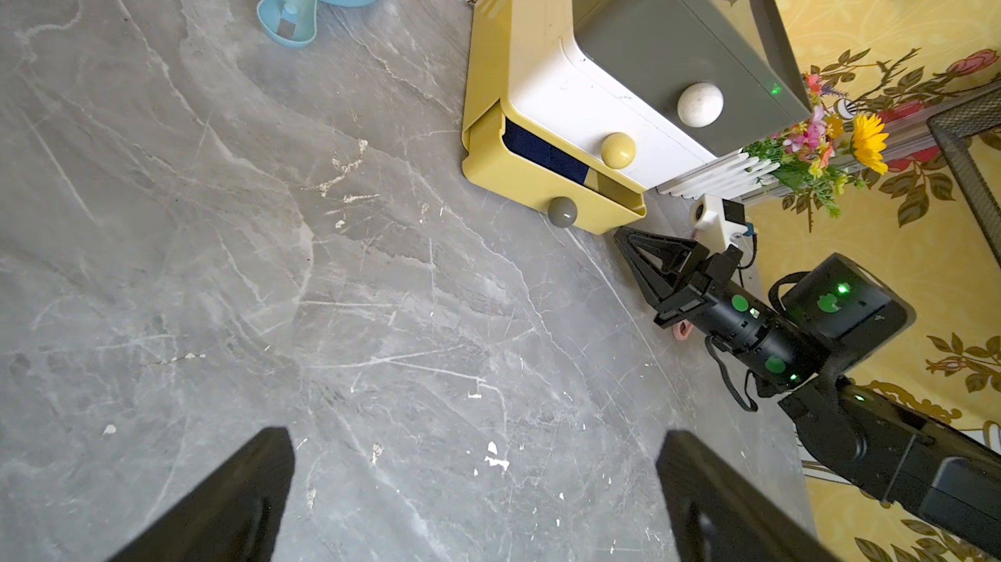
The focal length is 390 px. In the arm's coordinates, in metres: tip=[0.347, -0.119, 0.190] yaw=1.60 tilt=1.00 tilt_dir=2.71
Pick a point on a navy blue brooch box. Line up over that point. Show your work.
Navy blue brooch box: pixel (547, 154)
Where the gripper would land: (296, 421)
Gap right in the image ≈ 0.169 m
Gap up in the image ≈ 0.204 m
Image right, in the arm's axes = (cos(yaw), sin(yaw)) = (cos(1.60), sin(1.60)) = (-0.029, 1.000)
Image up, in the arm's axes = (-sin(yaw), cos(yaw)) = (-1.000, -0.029)
Move = gap right · image right + gap up · image up = 0.169 · (-0.029, 1.000) + 0.204 · (-1.000, -0.029) = (-0.209, 0.163) m
New position = tip + move = (0.347, -0.119) + (-0.209, 0.163) = (0.138, 0.044) m
Length of the move = √((-0.209)² + 0.163²) = 0.265 m
Lined up already (within 0.02 m)? 0.265 ≥ 0.02, so no
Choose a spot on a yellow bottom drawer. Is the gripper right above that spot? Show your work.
Yellow bottom drawer: pixel (571, 195)
Where the gripper would land: (296, 421)
Gap right in the image ≈ 0.207 m
Gap up in the image ≈ 0.180 m
Image right, in the arm's axes = (cos(yaw), sin(yaw)) = (cos(1.60), sin(1.60)) = (-0.029, 1.000)
Image up, in the arm's axes = (-sin(yaw), cos(yaw)) = (-1.000, -0.029)
Move = gap right · image right + gap up · image up = 0.207 · (-0.029, 1.000) + 0.180 · (-1.000, -0.029) = (-0.186, 0.202) m
New position = tip + move = (0.347, -0.119) + (-0.186, 0.202) = (0.161, 0.083) m
Length of the move = √((-0.186)² + 0.202²) = 0.275 m
Lined up (within 0.02 m)? 0.275 ≥ 0.02, so no
